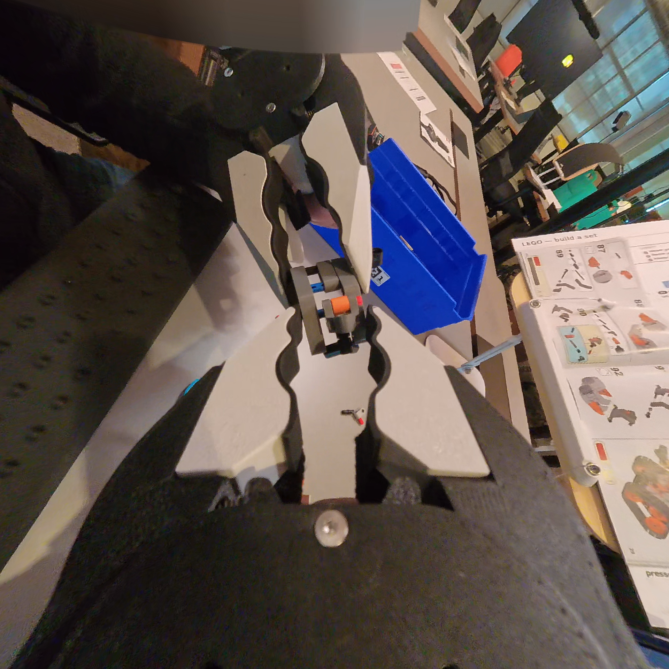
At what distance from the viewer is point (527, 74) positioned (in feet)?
14.662

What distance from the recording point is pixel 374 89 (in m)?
0.851

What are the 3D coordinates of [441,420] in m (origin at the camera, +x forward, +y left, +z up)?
(0.074, -0.028, -0.023)

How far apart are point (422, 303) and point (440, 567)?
41.5cm

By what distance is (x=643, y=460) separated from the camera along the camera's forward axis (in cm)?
27.8

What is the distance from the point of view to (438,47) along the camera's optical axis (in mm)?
1346

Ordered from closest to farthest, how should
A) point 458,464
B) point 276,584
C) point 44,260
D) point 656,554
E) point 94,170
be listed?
point 276,584
point 458,464
point 44,260
point 656,554
point 94,170

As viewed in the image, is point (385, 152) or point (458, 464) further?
point (385, 152)

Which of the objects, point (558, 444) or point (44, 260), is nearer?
point (44, 260)

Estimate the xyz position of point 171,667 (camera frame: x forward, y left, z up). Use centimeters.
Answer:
(3.6, 2.1, -4.3)

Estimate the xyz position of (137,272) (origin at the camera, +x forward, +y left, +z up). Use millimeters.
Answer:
(256, 180, 57)

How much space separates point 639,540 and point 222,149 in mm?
466

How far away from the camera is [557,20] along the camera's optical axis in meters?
4.055

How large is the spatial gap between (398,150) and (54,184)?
48.2 centimetres

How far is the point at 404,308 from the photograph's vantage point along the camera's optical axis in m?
0.460

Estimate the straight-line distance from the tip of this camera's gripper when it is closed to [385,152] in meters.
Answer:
0.479

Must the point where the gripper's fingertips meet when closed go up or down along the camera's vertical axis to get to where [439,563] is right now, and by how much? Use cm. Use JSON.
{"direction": "down", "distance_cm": 5.2}

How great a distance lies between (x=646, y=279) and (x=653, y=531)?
0.291 m

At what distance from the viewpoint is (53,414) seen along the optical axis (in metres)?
0.193

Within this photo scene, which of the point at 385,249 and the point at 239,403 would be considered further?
the point at 385,249

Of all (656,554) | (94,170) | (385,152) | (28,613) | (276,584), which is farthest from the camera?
(385,152)

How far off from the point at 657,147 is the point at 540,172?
4.227 meters

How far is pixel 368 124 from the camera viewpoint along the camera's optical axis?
0.662 metres

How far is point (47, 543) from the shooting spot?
183 millimetres

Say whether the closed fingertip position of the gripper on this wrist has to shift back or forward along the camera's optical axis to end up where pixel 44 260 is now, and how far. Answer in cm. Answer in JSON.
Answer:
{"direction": "forward", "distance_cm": 6.8}

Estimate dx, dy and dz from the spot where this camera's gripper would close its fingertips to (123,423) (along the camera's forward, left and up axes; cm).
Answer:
(7.5, 17.1, -8.7)
